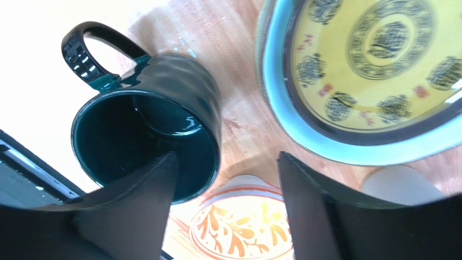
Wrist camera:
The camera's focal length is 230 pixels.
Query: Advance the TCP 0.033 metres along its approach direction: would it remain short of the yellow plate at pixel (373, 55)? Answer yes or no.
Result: Yes.
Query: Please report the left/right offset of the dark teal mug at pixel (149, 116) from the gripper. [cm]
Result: Probably 7.0 centimetres to the left.
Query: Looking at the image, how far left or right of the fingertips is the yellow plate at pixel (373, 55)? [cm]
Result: Roughly 10.3 centimetres to the right for the yellow plate at pixel (373, 55).
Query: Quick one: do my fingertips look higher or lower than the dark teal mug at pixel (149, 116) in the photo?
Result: In the photo, the fingertips appear lower than the dark teal mug at pixel (149, 116).
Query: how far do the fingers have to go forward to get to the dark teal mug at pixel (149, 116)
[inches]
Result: Approx. 2.4 inches.
